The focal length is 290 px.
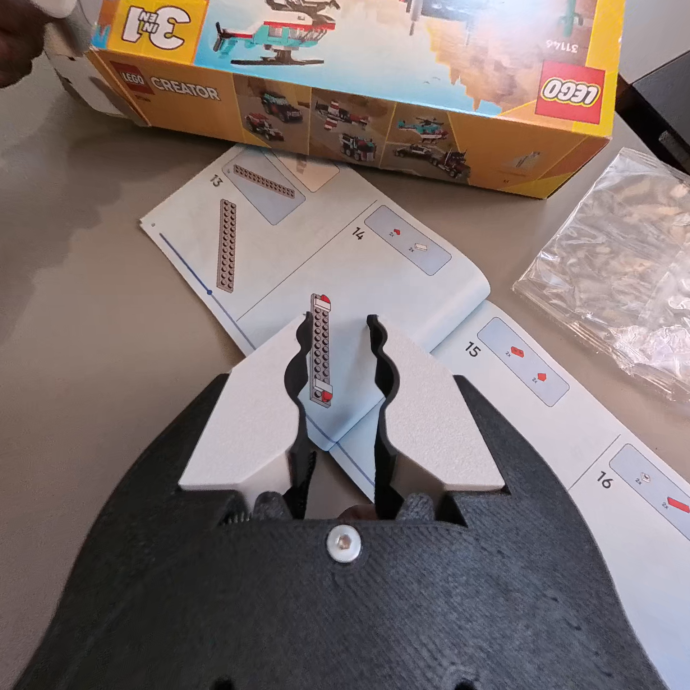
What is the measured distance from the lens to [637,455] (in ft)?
0.506

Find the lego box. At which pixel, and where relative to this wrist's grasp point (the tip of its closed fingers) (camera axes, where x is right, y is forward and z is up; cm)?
(373, 93), offset (1.5, -1.1, 10.8)

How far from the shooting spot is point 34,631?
15.4 centimetres

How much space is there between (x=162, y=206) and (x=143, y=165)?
36 millimetres

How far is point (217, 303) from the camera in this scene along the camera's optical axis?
0.580ft

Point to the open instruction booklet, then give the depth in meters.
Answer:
(336, 261), 0.175 meters

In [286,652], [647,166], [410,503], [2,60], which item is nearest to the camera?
[286,652]

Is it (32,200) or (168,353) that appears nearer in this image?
(168,353)

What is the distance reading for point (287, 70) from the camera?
5.67 inches

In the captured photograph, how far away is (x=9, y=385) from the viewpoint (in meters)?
0.176

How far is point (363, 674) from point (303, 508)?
5.12 inches

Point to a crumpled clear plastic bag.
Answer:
[616, 268]

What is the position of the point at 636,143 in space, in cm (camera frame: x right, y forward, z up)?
(18.4, 18.3, 12.7)

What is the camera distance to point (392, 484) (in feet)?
0.259

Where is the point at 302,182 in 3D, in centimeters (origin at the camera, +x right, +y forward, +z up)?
(-2.8, 18.8, 10.5)

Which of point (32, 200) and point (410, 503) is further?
point (32, 200)

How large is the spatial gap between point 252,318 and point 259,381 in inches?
3.54

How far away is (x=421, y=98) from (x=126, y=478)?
0.188 meters

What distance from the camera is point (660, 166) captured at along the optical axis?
0.576ft

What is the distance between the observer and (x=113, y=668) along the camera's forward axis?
0.038 meters
